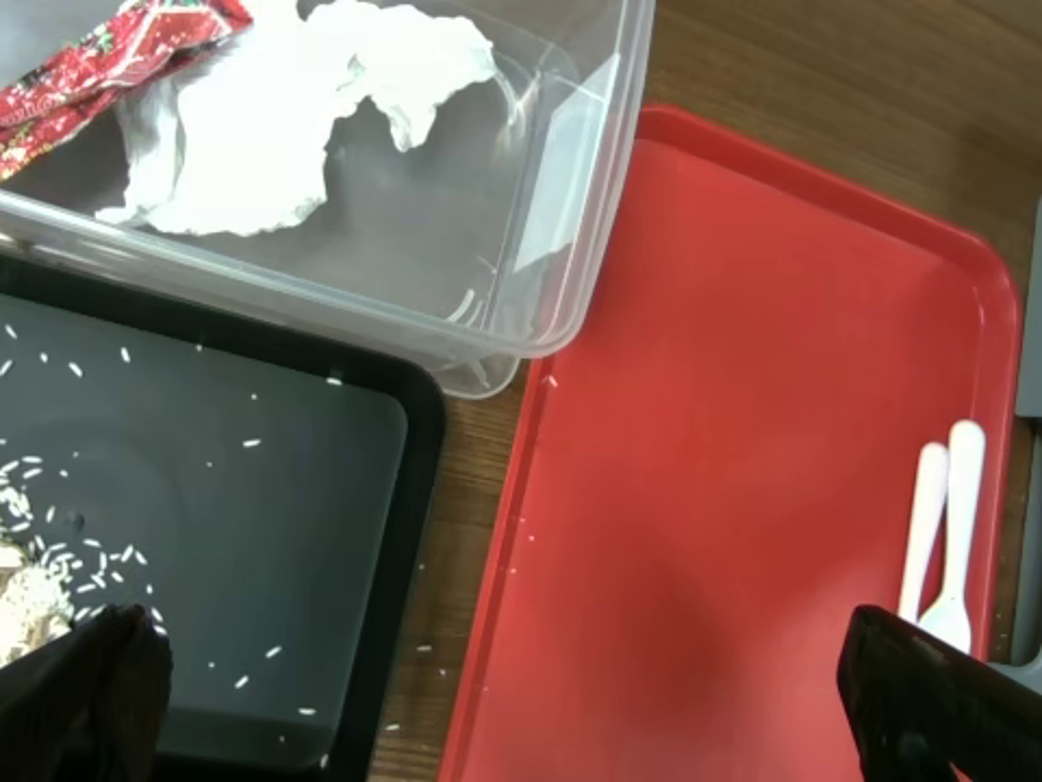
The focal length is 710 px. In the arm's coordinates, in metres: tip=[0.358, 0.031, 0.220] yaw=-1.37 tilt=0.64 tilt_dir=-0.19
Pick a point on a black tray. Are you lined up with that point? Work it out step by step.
Black tray: pixel (274, 533)
Where the gripper would land, going straight down: (360, 530)
Error right in the image ≈ -0.037 m
Error up in the image ≈ -0.001 m
Image right, in the arm's axes = (cos(yaw), sin(yaw)) = (cos(-1.37), sin(-1.37)) = (0.199, -0.980)
Image up, in the arm's axes = (-sin(yaw), cos(yaw)) = (0.980, 0.199)
Move = error right × image right + error up × image up = -0.037 × (0.199, -0.980) + (-0.001) × (0.980, 0.199) = (-0.008, 0.036) m
Target = tip + move = (0.358, 0.031) + (-0.008, 0.036) = (0.350, 0.067) m
Length of the move = √((-0.008)² + 0.036²) = 0.037 m
Lined up (within 0.02 m)? 0.037 ≥ 0.02, so no
